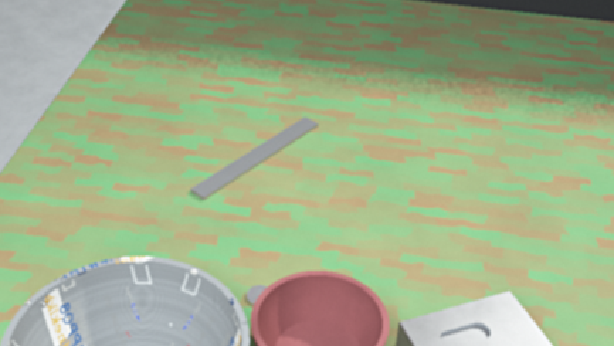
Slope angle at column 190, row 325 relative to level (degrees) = 55
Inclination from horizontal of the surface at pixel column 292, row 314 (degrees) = 63
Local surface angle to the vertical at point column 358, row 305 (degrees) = 17
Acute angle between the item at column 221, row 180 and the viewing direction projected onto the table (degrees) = 39
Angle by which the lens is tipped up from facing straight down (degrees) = 52
